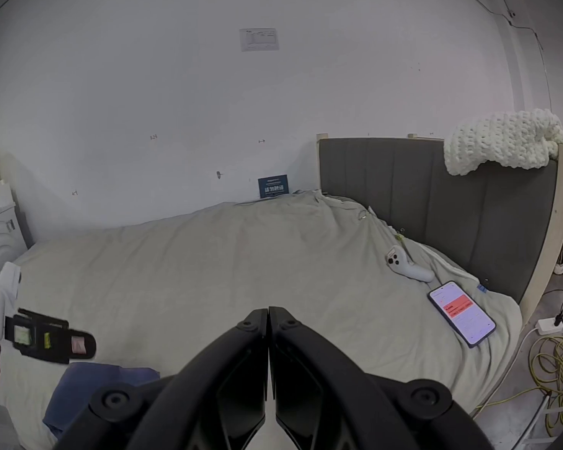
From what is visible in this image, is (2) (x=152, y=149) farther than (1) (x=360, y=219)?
Yes

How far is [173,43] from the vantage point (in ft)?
2.720

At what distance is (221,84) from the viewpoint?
100.6 centimetres

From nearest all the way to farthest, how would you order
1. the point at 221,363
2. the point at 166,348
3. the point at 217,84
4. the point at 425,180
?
the point at 221,363, the point at 166,348, the point at 425,180, the point at 217,84

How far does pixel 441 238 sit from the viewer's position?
18.04 inches

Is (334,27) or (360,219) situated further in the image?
(334,27)

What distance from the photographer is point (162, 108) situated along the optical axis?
0.962m

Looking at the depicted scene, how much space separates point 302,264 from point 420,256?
1.017 feet

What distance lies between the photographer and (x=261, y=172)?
1240mm

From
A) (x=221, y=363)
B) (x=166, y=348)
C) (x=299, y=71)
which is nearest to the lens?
(x=221, y=363)

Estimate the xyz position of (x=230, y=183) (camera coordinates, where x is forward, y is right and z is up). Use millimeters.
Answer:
(1215, -291, 238)

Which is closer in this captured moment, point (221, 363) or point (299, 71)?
point (221, 363)

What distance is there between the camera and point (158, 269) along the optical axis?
1.944ft

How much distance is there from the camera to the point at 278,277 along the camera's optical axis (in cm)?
52.2

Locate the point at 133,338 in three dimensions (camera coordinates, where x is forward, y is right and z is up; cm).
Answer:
(34.8, -30.6, -24.2)

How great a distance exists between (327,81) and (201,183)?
99.5 centimetres

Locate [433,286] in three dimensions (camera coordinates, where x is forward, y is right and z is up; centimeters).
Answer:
(40.7, 34.5, -14.3)

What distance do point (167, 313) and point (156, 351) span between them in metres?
0.104

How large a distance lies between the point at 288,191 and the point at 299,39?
0.973m

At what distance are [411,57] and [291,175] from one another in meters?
1.426

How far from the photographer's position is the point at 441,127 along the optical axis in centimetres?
147.3

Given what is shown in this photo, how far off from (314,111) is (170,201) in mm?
1011

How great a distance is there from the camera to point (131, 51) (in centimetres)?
76.6
